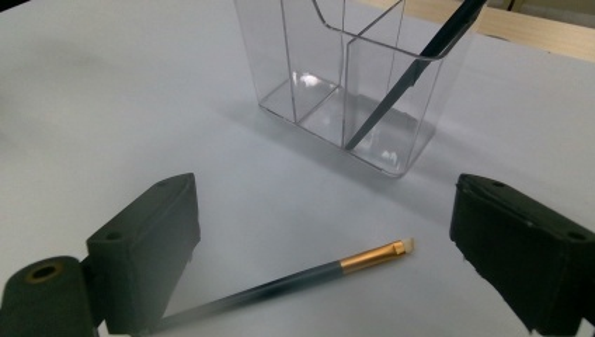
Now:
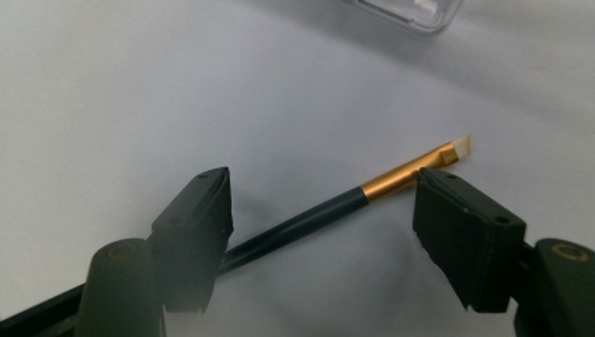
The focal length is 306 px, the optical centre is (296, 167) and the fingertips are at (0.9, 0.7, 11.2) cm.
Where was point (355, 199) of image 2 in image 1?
[332, 269]
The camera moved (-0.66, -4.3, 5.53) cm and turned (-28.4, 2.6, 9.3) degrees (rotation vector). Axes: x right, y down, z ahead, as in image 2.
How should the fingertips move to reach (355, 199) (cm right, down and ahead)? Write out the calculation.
Match in image 1: (332, 269)
Lens distortion: small
Corrected for the turn = (332, 269) rotated by (28.4, -2.6, -9.3) degrees = (320, 108)
Disparity in y = 108 - 199 = -91 px
Pixels from centre = 108 - 167 = -59 px
Depth = (focal length * move down - pixels from centre * move ahead) / disparity = (306 * (-4.3) - (-59) * 5.53) / (-91) = (-1315.8 - (-326.27)) / (-91) = -989.53 / (-91) = 10.9 cm
Right of the camera = (x - centre x) * depth / focal length = (355 - 296) * 10.9 / 306 = 2.1 cm
Down from the camera = (y - centre y) * depth / focal length = (199 - 167) * 10.9 / 306 = 1.1 cm
Offset = (right, down, depth) - fingertips = (2.1, 1.1, 10.9) - (0.9, 0.7, 11.2) = (1.2, 0.4, -0.3) cm
Between the fingers? yes
